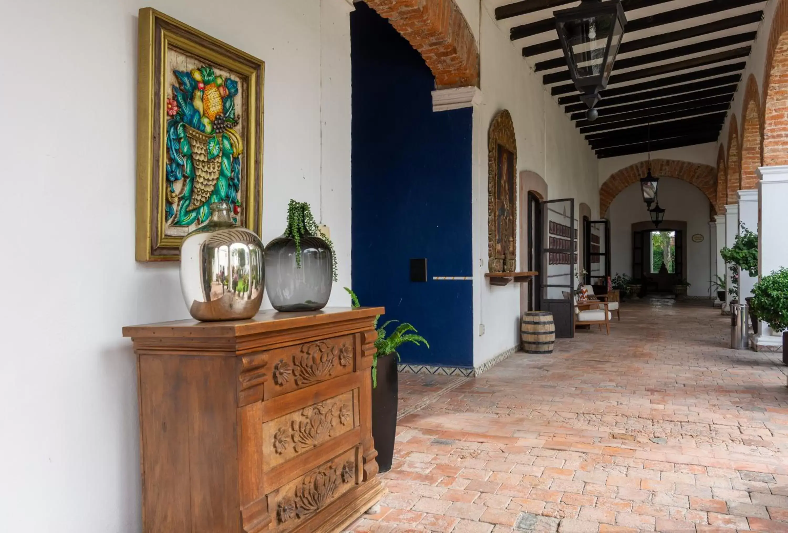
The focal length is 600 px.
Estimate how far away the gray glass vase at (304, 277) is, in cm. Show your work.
Edges: (306, 235), (306, 311)
Real size ~ 30.1 cm
Apparent size = 311 - 235 = 76 px
Depth = focal length * real size / apparent size = 600 * 30.1 / 76 = 237.6 cm
